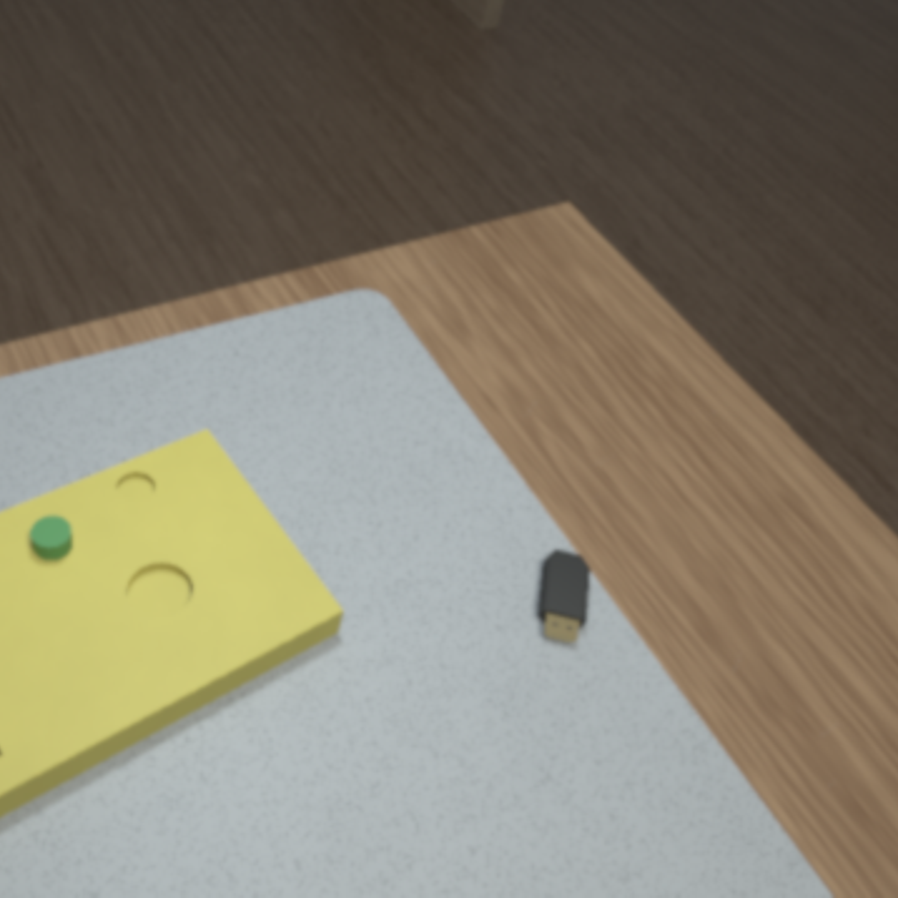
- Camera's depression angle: 48°
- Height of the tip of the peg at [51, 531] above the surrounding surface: 0.9cm
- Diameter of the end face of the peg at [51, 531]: 1.5cm
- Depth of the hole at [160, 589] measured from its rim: 0.5cm
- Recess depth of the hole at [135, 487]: 0.4cm
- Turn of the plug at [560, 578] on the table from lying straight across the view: 81°
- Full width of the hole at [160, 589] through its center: 2.5cm
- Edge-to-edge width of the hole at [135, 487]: 1.6cm
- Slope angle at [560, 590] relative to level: 2°
